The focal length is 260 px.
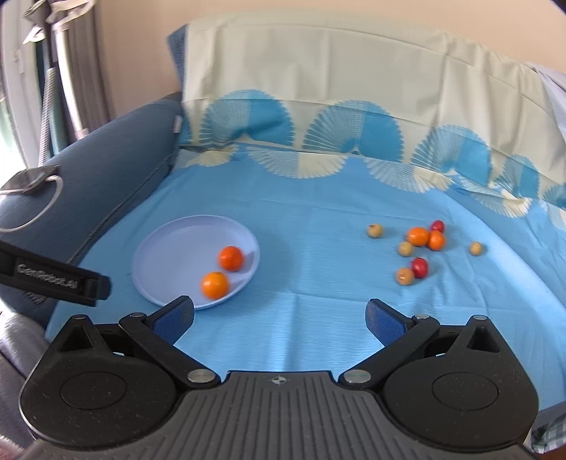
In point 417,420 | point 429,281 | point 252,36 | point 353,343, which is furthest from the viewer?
point 252,36

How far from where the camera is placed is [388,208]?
0.53 m

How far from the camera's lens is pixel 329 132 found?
0.65m

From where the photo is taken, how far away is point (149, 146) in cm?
55.8

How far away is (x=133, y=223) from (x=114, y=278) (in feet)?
0.43

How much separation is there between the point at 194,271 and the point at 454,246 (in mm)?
475

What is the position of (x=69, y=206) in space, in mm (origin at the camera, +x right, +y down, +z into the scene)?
(-357, -54, 341)

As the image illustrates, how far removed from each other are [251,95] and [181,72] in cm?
26.0

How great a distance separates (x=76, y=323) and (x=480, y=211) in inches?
29.24

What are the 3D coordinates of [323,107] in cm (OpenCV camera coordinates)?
(11.0, -33.5, 61.7)

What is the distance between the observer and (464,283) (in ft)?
1.21

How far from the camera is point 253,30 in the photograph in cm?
53.6

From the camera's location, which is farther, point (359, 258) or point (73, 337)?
point (359, 258)

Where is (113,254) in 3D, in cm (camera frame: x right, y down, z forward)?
(-29.1, 2.9, 39.6)

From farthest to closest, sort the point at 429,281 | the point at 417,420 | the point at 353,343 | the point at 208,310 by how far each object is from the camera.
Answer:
the point at 429,281 → the point at 208,310 → the point at 353,343 → the point at 417,420

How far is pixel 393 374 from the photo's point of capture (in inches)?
2.20

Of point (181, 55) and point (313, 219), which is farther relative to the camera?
point (181, 55)

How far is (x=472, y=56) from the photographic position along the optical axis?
45.1 cm

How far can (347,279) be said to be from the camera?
389 millimetres

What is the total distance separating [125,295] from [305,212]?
1.173 feet

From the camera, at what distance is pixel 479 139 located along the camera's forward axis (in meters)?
0.54

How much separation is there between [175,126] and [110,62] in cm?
59.6

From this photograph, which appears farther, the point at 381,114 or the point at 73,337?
the point at 381,114
